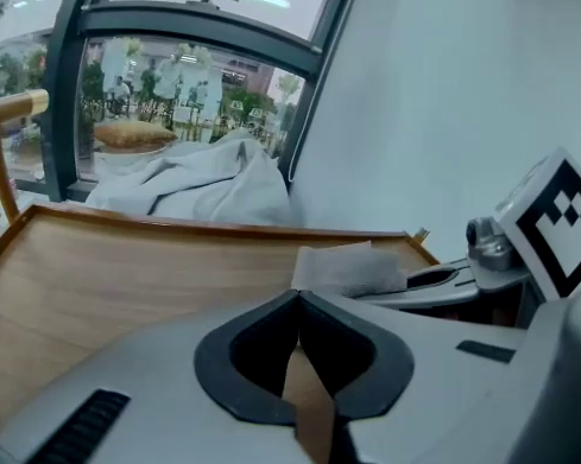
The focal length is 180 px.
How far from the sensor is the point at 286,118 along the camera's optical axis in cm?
58.4

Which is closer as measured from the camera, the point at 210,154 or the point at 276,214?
the point at 276,214

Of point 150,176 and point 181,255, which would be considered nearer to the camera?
point 181,255

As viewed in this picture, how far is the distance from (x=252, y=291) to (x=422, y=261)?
0.316 meters

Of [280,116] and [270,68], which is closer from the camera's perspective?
[270,68]

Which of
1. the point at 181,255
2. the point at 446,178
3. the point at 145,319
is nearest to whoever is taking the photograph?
the point at 145,319

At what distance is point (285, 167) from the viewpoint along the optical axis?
607mm

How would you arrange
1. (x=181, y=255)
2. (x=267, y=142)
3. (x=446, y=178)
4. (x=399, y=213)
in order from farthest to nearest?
1. (x=267, y=142)
2. (x=399, y=213)
3. (x=446, y=178)
4. (x=181, y=255)

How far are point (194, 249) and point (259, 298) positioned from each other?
0.271 ft

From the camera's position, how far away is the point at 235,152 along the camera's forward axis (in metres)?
0.452

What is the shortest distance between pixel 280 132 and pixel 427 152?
50.7 cm

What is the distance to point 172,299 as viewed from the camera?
13.0 cm

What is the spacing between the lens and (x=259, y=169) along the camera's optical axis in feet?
1.312

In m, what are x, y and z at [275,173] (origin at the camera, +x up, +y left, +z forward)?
(0.144, 0.039, 0.425)

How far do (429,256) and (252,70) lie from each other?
0.734 m

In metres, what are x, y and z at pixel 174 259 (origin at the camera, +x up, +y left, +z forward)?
(-0.029, 0.111, 0.157)

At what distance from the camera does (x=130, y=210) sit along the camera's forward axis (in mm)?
357

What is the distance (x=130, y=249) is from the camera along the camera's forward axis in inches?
5.59

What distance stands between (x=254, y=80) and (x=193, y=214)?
502 mm

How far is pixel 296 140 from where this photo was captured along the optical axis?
55.1 centimetres

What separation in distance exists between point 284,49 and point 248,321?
66.5 cm

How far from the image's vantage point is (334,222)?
0.506m

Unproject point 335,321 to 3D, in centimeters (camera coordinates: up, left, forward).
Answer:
(-3.9, -1.9, 7.5)
